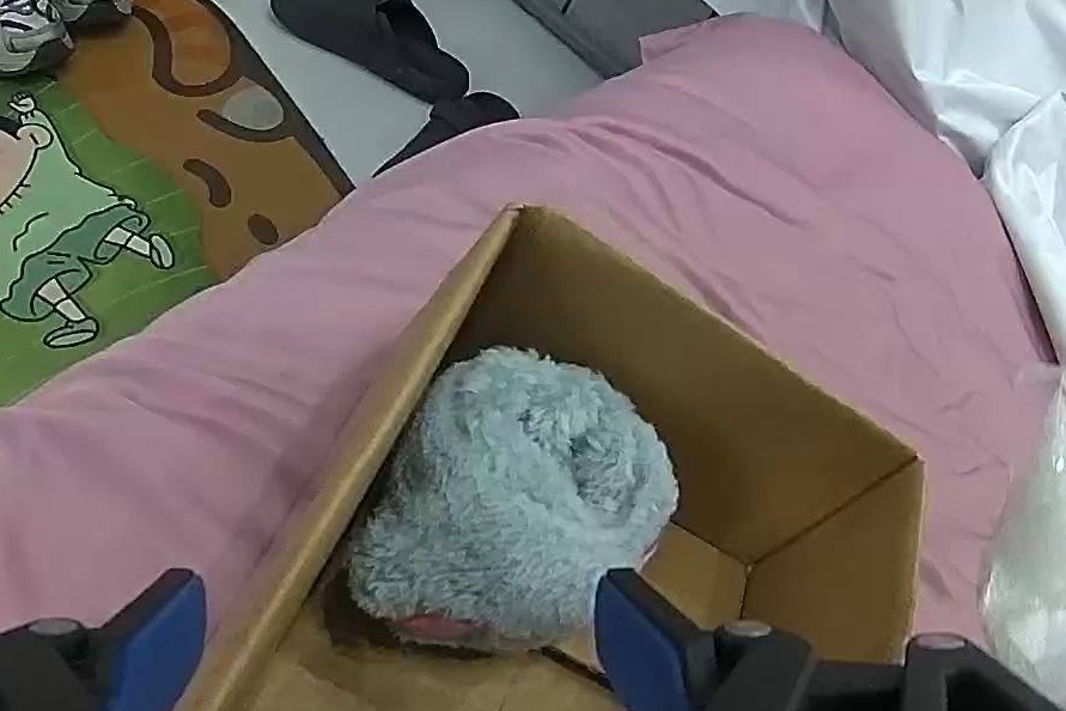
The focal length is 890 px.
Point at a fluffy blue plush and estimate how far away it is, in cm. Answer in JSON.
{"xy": [521, 484], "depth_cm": 22.9}
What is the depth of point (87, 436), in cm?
27.0
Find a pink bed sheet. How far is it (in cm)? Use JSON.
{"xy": [714, 199], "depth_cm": 43.5}
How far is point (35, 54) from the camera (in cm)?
91.3
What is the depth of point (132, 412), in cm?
27.9
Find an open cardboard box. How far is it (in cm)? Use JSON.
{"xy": [822, 413], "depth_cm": 25.2}
